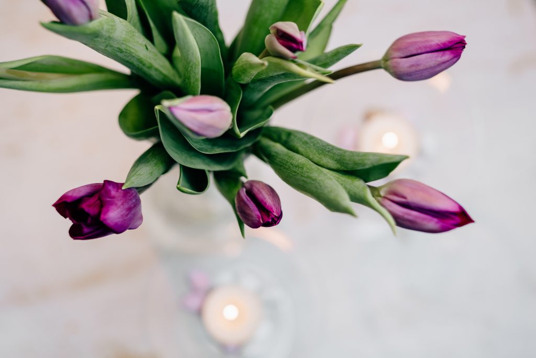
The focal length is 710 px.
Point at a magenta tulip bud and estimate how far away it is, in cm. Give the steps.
Position in the image: (421, 207)
Edges: (378, 191), (469, 223)
Apparent size = sqrt((469 - 378)^2 + (223 - 191)^2) = 96 px
Actual size: about 4.5 cm
Distance from the camera = focal length * actual size / apparent size = 710 * 4.5 / 96 = 33.3 cm
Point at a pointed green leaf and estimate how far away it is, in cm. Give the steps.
Position in the image: (334, 154)
Edges: (263, 133), (391, 171)
Apparent size = sqrt((391 - 263)^2 + (171 - 133)^2) = 134 px
Actual size: about 6.8 cm
Distance from the camera = focal length * actual size / apparent size = 710 * 6.8 / 134 = 36.0 cm
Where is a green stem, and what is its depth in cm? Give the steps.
Position in the image: (333, 76)
Edges: (271, 104), (381, 61)
Apparent size = sqrt((381 - 271)^2 + (104 - 61)^2) = 118 px
Actual size: about 6.3 cm
Distance from the camera = focal length * actual size / apparent size = 710 * 6.3 / 118 = 37.9 cm
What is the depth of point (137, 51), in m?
0.348
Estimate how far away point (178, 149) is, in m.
0.356
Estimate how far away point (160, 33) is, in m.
0.379
